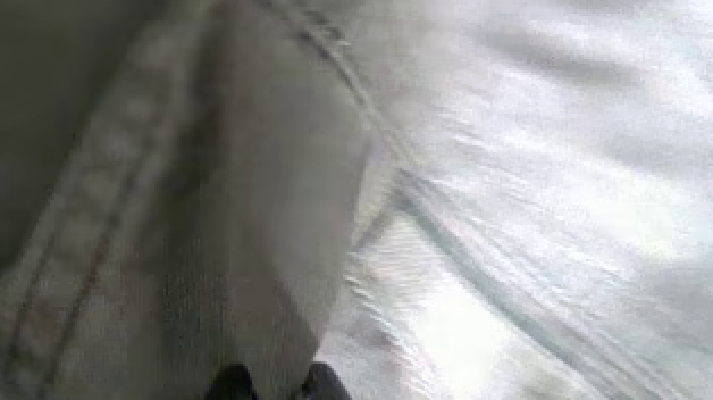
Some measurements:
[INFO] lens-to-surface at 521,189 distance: 19.5 cm
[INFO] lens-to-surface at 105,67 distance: 14.8 cm
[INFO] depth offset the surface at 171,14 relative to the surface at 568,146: -4.9 cm
